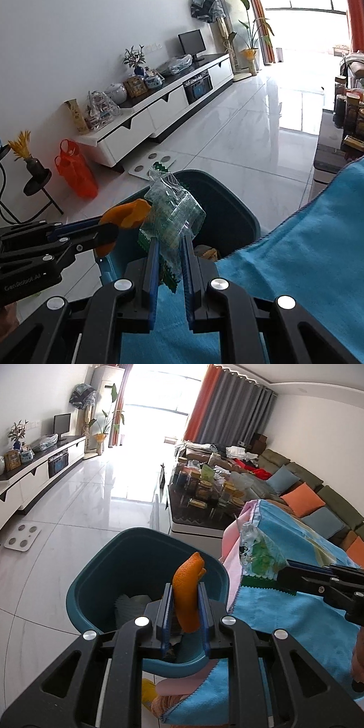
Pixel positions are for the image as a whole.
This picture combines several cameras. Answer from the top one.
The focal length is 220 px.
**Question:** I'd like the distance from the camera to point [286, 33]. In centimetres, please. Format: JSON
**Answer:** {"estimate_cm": 254.1}

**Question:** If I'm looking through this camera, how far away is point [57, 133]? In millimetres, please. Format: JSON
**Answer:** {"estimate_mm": 1292}

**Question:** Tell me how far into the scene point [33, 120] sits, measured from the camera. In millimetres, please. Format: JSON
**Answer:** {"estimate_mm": 1136}

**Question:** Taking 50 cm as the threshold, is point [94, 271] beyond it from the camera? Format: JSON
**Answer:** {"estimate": true}

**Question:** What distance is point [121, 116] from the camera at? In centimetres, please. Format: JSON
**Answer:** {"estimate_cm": 142.3}

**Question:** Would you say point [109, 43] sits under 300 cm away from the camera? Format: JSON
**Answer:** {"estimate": true}

